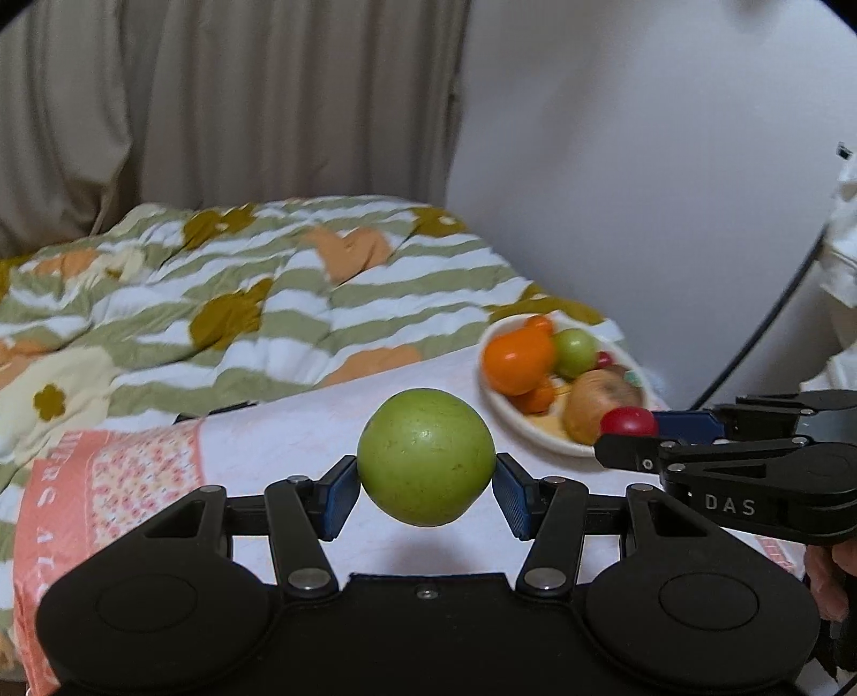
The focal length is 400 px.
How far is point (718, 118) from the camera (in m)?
0.52
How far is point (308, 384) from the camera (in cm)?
61.1
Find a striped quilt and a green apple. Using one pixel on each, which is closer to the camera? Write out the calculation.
Striped quilt: at (141, 325), depth: about 62.2 cm
Green apple: at (423, 450), depth: about 12.9 cm
Compare the depths: 12.9 < 62.2
Answer: green apple
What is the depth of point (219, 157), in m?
1.04
